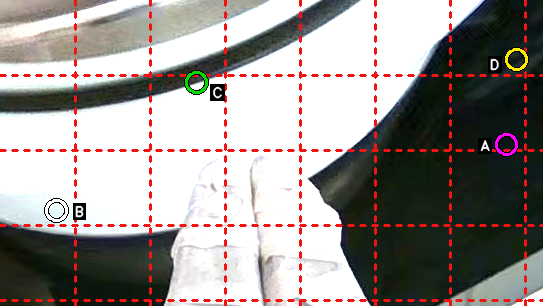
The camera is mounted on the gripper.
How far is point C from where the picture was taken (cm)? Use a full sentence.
Looking through the camera, point C is about 17.9 cm away.
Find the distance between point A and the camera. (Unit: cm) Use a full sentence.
The camera sees point A at a depth of 30.6 cm.
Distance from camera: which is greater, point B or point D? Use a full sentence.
Depth comparison of point B and point D: the farther is point D.
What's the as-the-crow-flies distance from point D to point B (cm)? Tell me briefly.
Straight-line distance, point D to point B: 22.3 cm.
